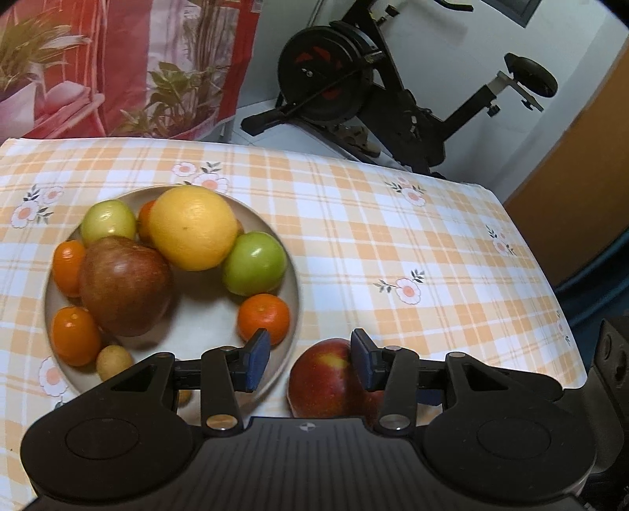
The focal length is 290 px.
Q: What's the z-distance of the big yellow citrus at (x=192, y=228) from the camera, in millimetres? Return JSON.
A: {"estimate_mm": 167}
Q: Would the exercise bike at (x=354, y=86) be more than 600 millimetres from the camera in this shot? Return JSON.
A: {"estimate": true}
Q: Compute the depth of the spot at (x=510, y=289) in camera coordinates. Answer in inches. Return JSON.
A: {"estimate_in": 13.6}
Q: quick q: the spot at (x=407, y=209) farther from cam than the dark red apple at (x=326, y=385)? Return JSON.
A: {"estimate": true}
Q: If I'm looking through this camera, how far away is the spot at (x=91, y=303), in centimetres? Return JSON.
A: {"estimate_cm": 13.7}
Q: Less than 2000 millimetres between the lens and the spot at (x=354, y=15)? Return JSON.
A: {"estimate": true}
